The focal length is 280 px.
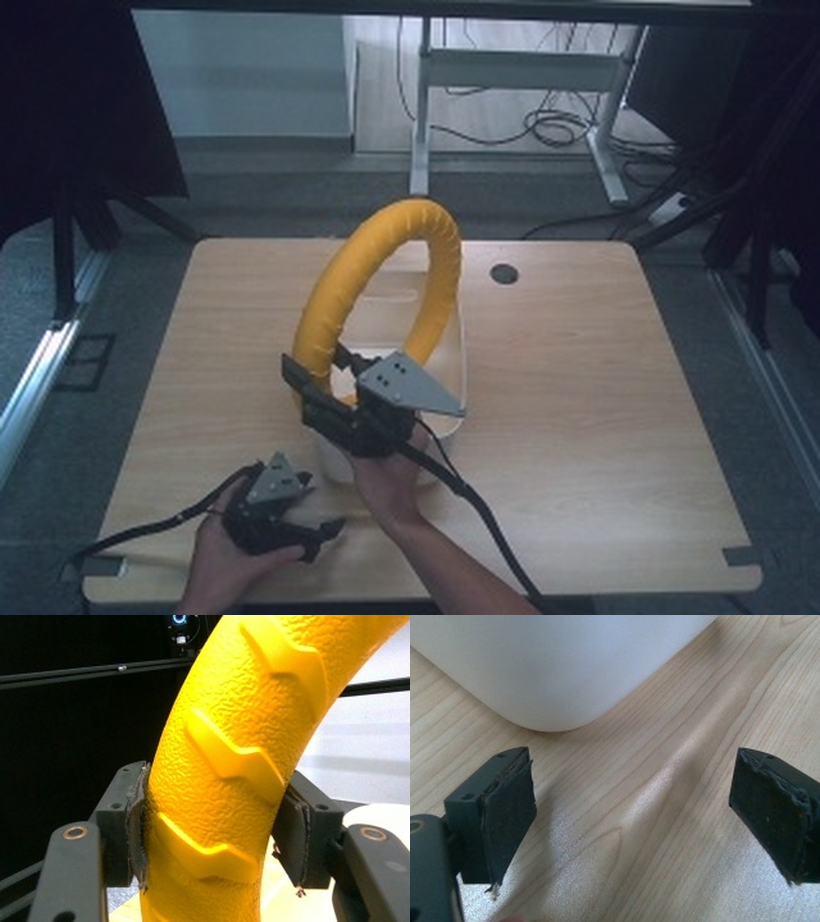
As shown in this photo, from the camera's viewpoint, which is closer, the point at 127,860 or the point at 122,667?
the point at 127,860

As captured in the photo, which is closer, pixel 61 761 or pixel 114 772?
pixel 61 761

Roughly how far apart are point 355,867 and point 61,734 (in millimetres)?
1087

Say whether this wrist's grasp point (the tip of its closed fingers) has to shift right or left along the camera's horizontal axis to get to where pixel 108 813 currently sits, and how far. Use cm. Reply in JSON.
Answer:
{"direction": "left", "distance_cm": 2.4}

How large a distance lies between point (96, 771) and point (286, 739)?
44.26 inches

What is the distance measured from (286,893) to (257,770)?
0.478 ft

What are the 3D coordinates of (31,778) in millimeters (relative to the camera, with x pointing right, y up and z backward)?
(-610, -34, -928)

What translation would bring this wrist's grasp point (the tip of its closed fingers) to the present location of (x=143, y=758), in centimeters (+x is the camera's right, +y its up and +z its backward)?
(-27.9, 5.0, -114.3)

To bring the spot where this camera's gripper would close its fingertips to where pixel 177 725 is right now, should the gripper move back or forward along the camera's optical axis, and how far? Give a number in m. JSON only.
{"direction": "back", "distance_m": 0.040}

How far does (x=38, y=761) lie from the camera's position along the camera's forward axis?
36.86 inches

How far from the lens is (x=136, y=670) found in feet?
3.550

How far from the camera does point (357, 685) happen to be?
3.342ft

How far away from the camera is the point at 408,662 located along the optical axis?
4.374 ft

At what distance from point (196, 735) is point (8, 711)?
3.368 feet

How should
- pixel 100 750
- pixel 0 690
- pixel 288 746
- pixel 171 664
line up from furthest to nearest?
pixel 171 664, pixel 100 750, pixel 0 690, pixel 288 746

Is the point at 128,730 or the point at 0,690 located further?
the point at 128,730

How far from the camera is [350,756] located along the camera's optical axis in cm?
164.4

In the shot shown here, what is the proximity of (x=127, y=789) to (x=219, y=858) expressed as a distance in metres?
0.032

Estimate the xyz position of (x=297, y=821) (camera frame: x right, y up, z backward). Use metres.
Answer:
(0.025, -0.014, -0.078)

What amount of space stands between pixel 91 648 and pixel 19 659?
0.264 m

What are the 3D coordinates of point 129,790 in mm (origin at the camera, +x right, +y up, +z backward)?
(-22, -6, -79)

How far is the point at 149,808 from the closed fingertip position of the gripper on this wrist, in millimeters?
36

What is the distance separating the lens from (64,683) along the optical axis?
943 millimetres

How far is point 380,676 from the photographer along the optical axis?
4.621ft

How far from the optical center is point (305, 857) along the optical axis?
7.6cm

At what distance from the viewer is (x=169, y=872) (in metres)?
0.078

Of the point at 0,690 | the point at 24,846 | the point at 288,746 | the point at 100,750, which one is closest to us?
the point at 288,746
